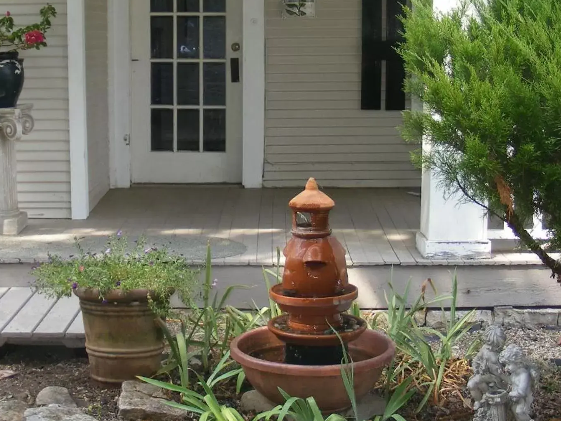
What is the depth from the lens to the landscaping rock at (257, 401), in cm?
417.2
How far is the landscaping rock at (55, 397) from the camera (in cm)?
433.2
